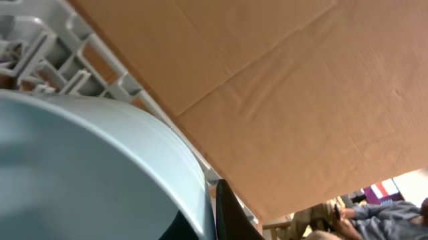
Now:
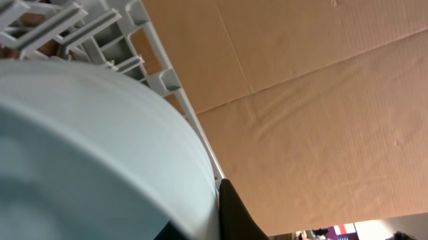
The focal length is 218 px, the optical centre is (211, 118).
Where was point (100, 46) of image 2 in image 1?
[57, 69]
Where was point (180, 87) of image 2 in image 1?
[141, 89]
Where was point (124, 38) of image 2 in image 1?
[75, 56]
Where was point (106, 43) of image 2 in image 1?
[61, 65]
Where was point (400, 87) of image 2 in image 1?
[384, 30]
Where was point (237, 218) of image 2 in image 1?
on the gripper
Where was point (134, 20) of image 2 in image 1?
[79, 35]
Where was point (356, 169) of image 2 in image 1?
[359, 129]
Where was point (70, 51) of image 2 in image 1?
[23, 81]
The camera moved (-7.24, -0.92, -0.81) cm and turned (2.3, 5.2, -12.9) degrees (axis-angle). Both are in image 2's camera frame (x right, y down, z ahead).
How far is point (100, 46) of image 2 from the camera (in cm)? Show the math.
Same point in image 1: (57, 69)
Lens distortion: small
With the camera's turn undone = (57, 69) rotated by (-2.3, -5.2, 12.9) degrees = (43, 38)
Shift in x = 43 − 100 = -57 px
Pixels from centre = 43 − 211 = -168 px
Depth = (focal length × move right − pixels from centre × move ahead) ÷ shift = (218 × (-7.24) − (-168) × (-0.81)) ÷ (-57) = (-1578.32 − 136.08) ÷ (-57) = -1714.4 ÷ (-57) = 30.1 cm
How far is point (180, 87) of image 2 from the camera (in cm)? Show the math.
Same point in image 1: (141, 89)
Lens distortion: small
With the camera's turn undone = (141, 89) rotated by (-2.3, -5.2, 12.9) degrees = (127, 79)
Shift in x = 127 − 180 = -53 px
Pixels from centre = 127 − 211 = -84 px
Depth = (focal length × move right − pixels from centre × move ahead) ÷ shift = (218 × (-7.24) − (-84) × (-0.81)) ÷ (-53) = (-1578.32 − 68.04) ÷ (-53) = -1646.36 ÷ (-53) = 31.1 cm
